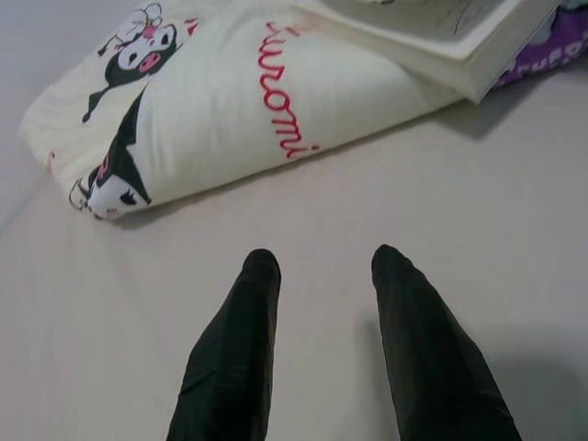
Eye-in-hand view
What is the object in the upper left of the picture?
It is a soft, pale fabric item resembling a pillow, printed with cartoon characters and red lettering.

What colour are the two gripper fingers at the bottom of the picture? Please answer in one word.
Black

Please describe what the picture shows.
The picture shows an open two-fingered gripper above a plain pale surface, with a pillow-like fabric item bearing cartoon prints behind it, what appears to be a thick book resting on that item, and a partly visible purple object with lettering at the upper right.

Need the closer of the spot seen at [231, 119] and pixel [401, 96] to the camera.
pixel [401, 96]

